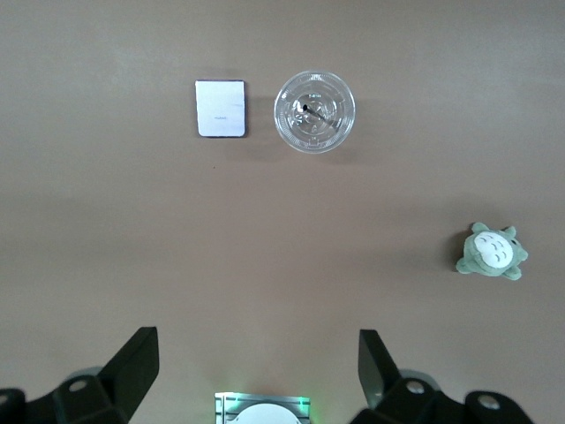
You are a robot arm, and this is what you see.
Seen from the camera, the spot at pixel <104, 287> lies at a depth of 25.4 in.
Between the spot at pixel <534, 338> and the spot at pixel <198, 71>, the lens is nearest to the spot at pixel <198, 71>.
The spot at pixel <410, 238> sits 24.0 in from the camera.
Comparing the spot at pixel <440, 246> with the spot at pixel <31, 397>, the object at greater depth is the spot at pixel <31, 397>.
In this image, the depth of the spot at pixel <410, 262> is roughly 24.5 in.
